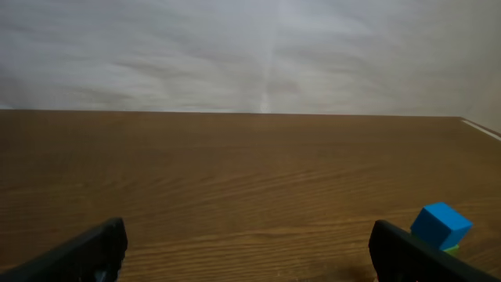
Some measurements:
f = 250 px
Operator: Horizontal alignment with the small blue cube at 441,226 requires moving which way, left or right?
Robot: It's right for the small blue cube at 441,226.
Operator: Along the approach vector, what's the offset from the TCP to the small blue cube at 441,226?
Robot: About 4.2 in.
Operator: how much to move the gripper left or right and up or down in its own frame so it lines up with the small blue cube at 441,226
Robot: Shift 6.6 in right and 3.7 in down.
